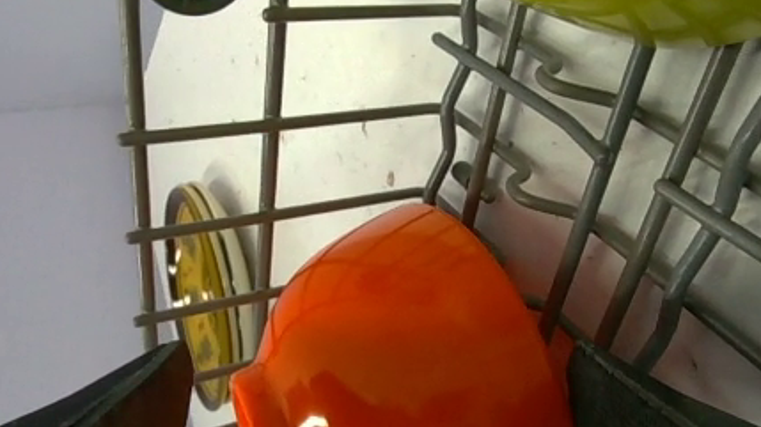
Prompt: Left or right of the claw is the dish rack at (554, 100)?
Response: right

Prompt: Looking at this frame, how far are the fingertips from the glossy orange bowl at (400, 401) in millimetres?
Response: 21

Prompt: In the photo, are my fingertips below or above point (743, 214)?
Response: below

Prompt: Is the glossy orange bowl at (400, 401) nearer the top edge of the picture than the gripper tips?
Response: no

